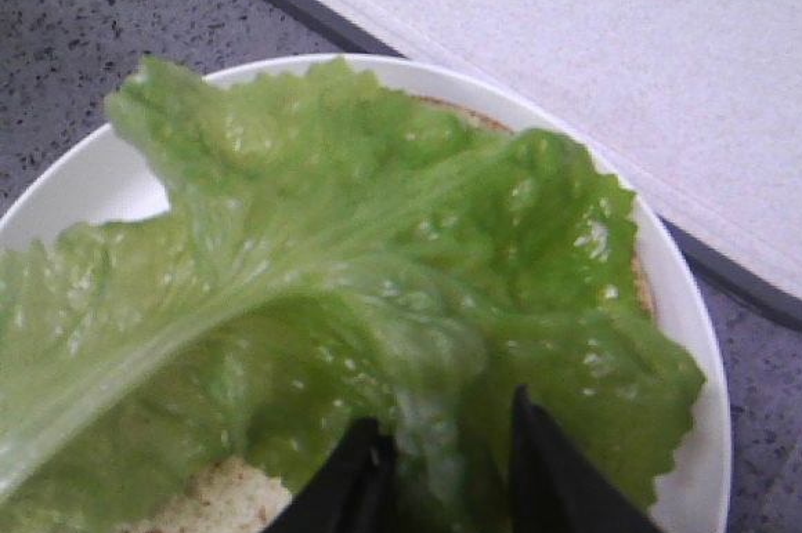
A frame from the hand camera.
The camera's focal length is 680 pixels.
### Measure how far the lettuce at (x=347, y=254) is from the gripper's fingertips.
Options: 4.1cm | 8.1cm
4.1cm

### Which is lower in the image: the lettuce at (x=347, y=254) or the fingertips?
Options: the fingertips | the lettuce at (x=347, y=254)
the fingertips

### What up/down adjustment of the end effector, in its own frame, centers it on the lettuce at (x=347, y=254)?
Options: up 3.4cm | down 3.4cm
up 3.4cm

